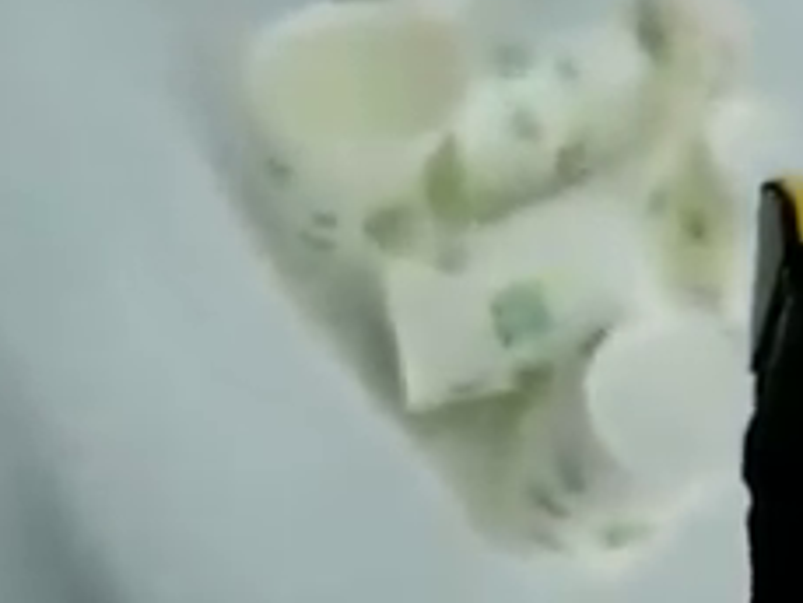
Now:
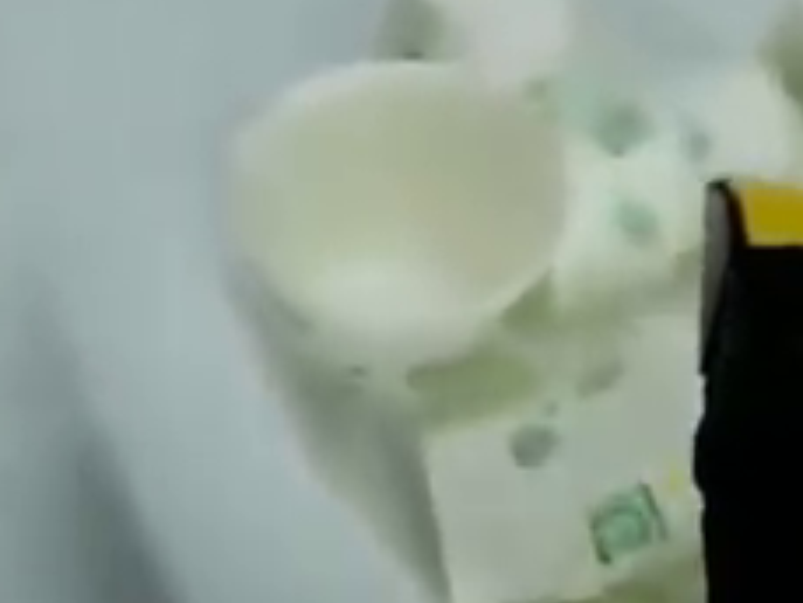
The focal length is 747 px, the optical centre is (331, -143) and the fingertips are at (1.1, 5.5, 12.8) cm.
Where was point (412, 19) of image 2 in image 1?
out of view
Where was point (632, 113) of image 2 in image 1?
[522, 52]
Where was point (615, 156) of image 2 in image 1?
[507, 77]
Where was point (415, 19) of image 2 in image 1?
out of view
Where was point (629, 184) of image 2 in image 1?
[519, 97]
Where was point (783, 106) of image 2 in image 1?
[636, 49]
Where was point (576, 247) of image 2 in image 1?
[480, 135]
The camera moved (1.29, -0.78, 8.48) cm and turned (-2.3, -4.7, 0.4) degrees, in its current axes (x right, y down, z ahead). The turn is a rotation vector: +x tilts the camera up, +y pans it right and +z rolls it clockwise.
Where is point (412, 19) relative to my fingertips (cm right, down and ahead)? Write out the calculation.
Same point in image 1: out of view, so can't triangulate
Estimated depth ≈ 20.8 cm
Right of the camera = (x - centre x) × depth / focal length = (412 - 331) × 20.8 / 747 = 2.3 cm
Down from the camera = (y - centre y) × depth / focal length = (19 - (-143)) × 20.8 / 747 = 4.5 cm
From the fingertips = (right, down, depth) - fingertips = (2.3, 4.5, 20.8) - (1.1, 5.5, 12.8) = (1.2, -1.0, 8.0) cm
Between the fingers? no
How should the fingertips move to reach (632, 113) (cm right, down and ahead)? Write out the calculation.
Same point in image 1: (522, 52)
Lens distortion: too large to triangulate
Estimated depth ≈ 18.8 cm
Right of the camera ≈ 8.4 cm
Down from the camera ≈ 7.2 cm
From the fingertips = (right, down, depth) - fingertips = (8.4, 7.2, 18.8) - (1.1, 5.5, 12.8) = (7.3, 1.7, 6.0) cm
Between the fingers? no
